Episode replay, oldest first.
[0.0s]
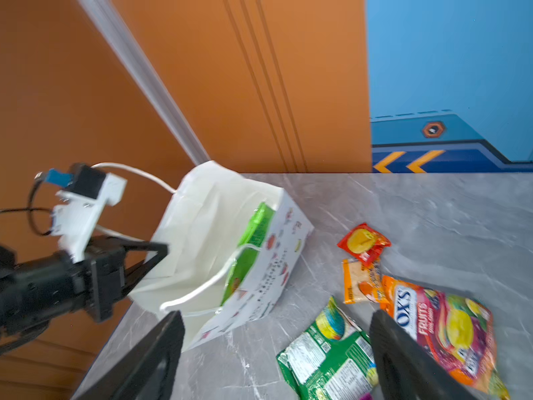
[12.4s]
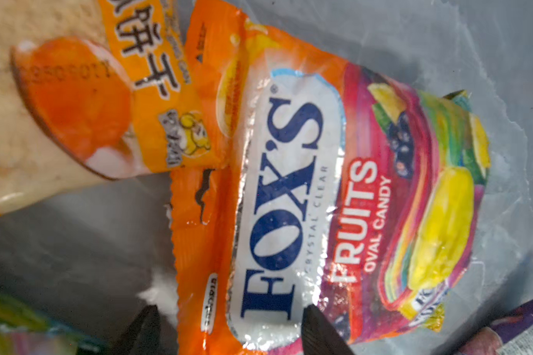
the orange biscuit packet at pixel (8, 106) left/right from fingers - 5.2 cm to the left
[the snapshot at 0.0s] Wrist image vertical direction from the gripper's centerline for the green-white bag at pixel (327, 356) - Down
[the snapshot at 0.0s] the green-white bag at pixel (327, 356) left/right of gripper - Right
